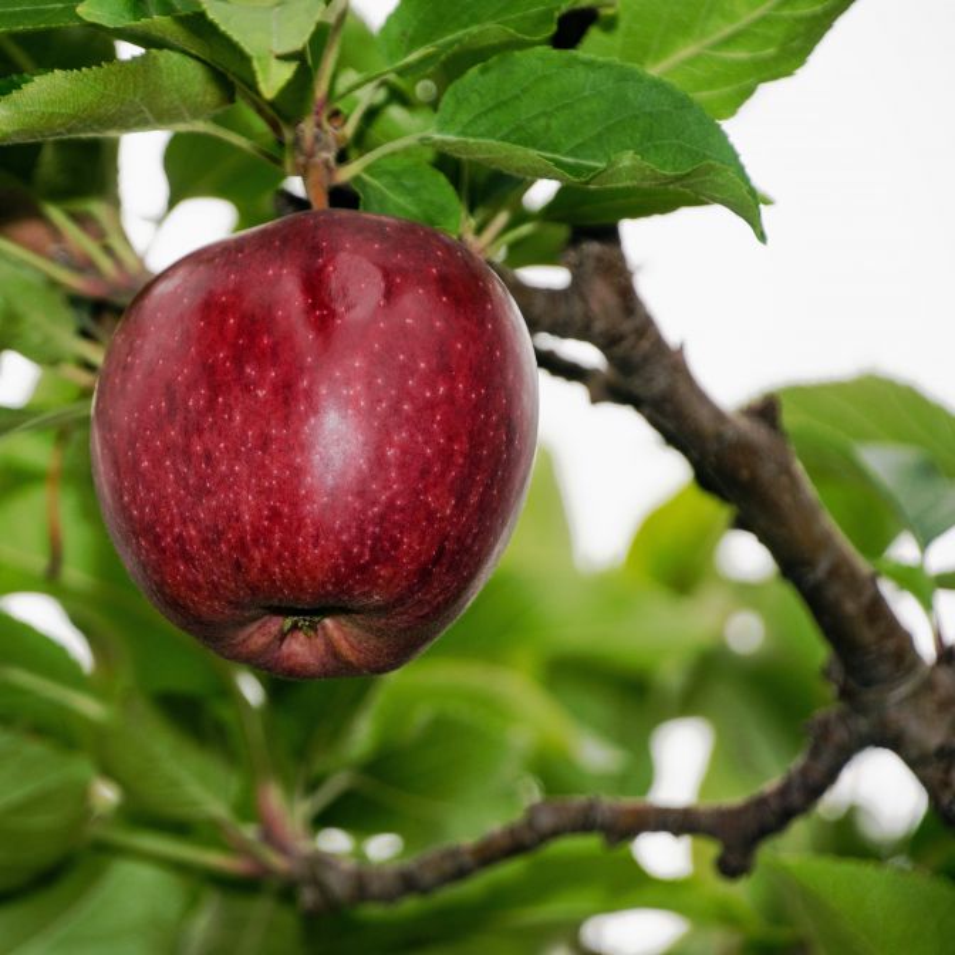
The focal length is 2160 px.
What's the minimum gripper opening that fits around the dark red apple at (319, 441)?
It's about 7.6 centimetres across.
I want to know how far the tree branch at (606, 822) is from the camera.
Estimated at 44.1 centimetres.
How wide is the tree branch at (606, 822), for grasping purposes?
0.9 centimetres
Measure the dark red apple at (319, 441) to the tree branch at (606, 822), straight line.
Just about 13.5 centimetres.
